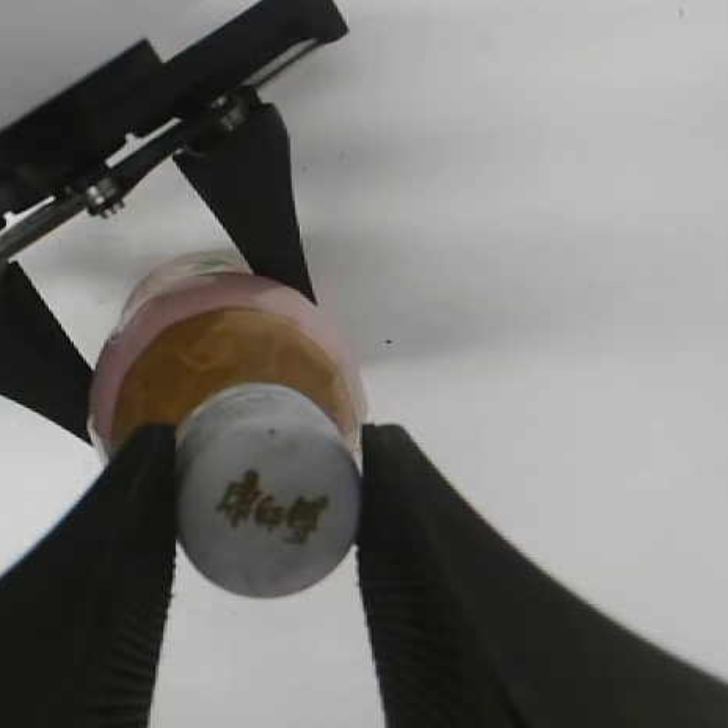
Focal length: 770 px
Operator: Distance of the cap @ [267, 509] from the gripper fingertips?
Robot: 0.010 metres
